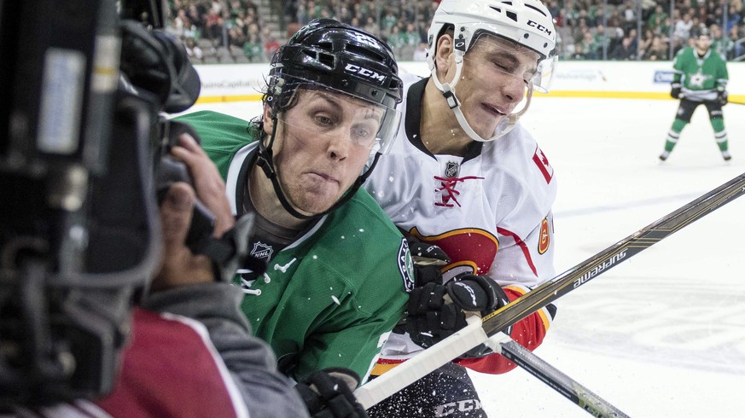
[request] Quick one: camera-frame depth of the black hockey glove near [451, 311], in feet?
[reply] ~6.6 ft
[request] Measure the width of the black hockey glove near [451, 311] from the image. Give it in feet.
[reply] ~0.6 ft
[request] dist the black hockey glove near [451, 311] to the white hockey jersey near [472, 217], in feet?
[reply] ~0.9 ft
